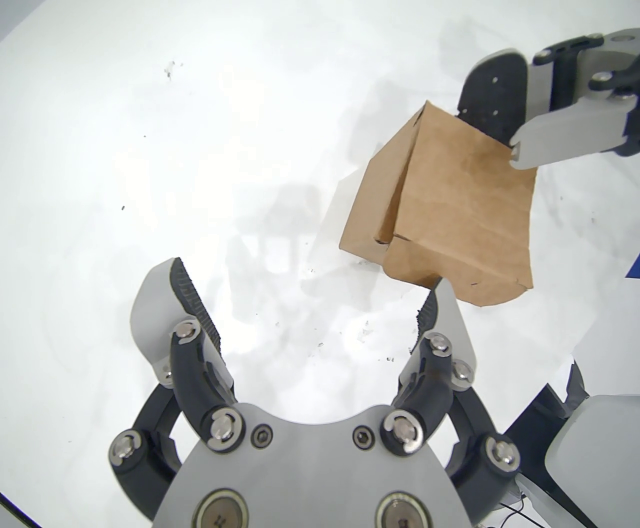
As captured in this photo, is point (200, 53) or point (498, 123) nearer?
point (498, 123)

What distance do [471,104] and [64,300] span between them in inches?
12.53

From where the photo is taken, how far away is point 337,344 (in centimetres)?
20.7

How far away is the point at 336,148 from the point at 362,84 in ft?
0.201

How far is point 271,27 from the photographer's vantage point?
18.6cm

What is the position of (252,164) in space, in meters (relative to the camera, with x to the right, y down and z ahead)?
(-0.047, -0.085, 0.191)

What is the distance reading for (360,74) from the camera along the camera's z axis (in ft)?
0.649

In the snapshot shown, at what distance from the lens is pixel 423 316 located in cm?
10.7

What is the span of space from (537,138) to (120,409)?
32.4 centimetres

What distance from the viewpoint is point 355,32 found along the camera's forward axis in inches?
7.68

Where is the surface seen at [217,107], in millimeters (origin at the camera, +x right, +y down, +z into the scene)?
(-75, -129, 185)

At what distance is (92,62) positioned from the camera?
0.170 m

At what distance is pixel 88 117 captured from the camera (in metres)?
0.172

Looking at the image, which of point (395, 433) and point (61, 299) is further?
point (61, 299)

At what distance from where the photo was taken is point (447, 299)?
4.18 inches

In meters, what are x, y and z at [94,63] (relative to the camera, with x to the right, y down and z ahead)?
(-0.174, -0.165, 0.170)

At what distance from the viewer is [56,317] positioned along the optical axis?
6.96 inches

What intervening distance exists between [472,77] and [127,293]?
0.898 ft

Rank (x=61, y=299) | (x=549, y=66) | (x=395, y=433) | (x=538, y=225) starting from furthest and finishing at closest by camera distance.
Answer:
1. (x=538, y=225)
2. (x=61, y=299)
3. (x=549, y=66)
4. (x=395, y=433)

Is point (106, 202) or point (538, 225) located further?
point (538, 225)

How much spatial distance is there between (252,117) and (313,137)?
2.04 inches

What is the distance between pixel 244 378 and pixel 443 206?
19.1 cm

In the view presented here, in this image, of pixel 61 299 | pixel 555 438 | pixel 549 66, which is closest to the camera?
pixel 549 66
